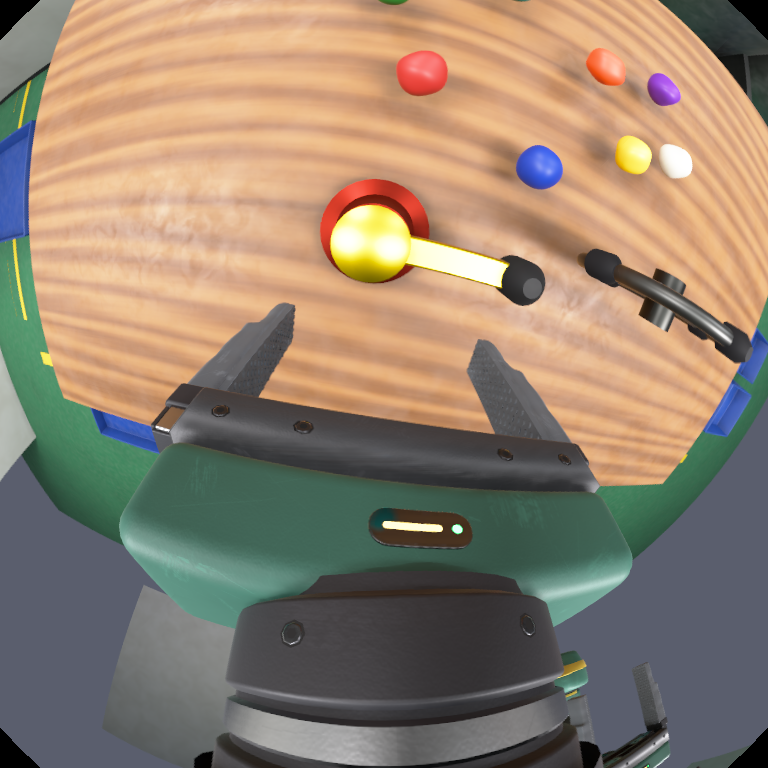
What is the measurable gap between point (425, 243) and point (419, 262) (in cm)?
1.5

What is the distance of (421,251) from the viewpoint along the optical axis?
209 mm

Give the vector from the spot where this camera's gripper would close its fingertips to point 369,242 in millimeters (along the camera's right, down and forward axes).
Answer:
(-10, -67, 9)

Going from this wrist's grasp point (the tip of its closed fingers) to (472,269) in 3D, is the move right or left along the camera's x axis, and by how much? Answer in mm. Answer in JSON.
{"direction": "right", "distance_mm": 65}

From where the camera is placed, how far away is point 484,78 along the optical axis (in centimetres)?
21.6

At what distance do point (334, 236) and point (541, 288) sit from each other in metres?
0.153

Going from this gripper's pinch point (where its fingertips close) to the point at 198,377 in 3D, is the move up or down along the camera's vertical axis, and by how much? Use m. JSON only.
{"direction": "down", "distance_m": 0.025}

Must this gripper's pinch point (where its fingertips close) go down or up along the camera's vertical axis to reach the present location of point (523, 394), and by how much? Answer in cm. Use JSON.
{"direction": "down", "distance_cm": 3.2}

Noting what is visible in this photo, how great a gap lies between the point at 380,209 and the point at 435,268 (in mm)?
59

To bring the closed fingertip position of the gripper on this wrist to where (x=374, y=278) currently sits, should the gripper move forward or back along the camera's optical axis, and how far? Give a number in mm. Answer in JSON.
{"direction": "forward", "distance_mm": 27}

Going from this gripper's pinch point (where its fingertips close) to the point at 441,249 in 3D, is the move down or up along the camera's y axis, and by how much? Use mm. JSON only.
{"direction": "up", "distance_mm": 70}

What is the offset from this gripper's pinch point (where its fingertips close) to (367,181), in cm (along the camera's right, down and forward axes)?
(-1.8, -18.6, 9.5)

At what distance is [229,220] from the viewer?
0.306 meters

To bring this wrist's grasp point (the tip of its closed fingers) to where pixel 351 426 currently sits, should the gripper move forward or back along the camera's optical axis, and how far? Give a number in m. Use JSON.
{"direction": "back", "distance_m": 0.111}

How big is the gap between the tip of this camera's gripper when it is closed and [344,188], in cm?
21.0

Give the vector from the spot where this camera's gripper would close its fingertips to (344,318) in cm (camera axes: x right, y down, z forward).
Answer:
(-5.0, -5.4, 19.5)

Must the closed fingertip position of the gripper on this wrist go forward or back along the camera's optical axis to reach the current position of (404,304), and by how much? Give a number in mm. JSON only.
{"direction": "forward", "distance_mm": 186}

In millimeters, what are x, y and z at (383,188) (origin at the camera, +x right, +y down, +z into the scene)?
(-1, -203, 279)

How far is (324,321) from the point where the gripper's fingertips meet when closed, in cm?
21.7

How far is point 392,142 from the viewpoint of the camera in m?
0.267
